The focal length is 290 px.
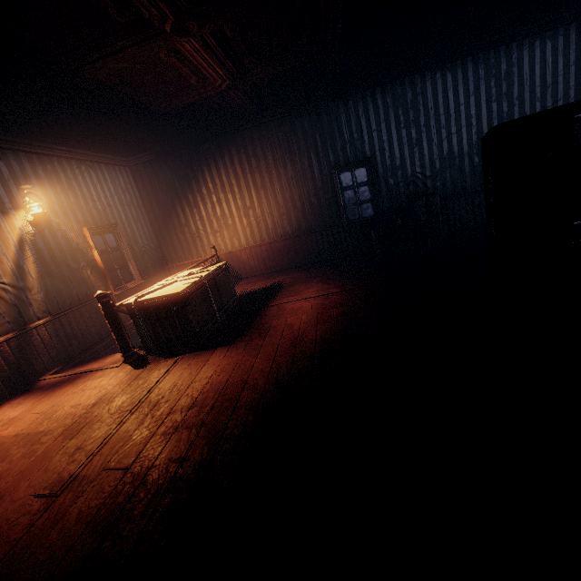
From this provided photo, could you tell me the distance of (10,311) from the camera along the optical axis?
458cm

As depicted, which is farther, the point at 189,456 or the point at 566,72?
the point at 566,72

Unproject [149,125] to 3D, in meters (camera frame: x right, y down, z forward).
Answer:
(-2.97, -3.47, 6.11)

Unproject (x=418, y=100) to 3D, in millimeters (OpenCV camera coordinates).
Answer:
(3007, -4452, 6801)

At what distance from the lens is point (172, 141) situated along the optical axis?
748 centimetres

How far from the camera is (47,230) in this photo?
5445 millimetres

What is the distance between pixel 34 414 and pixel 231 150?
6794 millimetres

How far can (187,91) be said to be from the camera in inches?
199

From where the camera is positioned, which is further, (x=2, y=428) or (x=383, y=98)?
(x=383, y=98)

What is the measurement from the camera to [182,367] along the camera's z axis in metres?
3.88

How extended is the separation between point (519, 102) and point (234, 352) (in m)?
8.27

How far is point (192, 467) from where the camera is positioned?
2193 millimetres

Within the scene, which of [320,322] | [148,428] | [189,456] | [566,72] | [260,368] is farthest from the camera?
[566,72]

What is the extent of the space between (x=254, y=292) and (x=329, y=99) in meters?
4.95

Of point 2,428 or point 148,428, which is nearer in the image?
point 148,428

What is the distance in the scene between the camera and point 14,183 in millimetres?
5039

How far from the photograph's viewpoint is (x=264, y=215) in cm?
805

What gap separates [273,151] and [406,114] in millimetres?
3298

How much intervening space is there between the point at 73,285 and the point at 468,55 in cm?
965

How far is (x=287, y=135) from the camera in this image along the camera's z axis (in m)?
7.37

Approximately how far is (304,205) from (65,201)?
5347 millimetres

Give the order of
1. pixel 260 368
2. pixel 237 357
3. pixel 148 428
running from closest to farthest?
pixel 148 428, pixel 260 368, pixel 237 357

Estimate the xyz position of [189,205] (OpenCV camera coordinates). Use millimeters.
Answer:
(-2866, -2404, 8227)
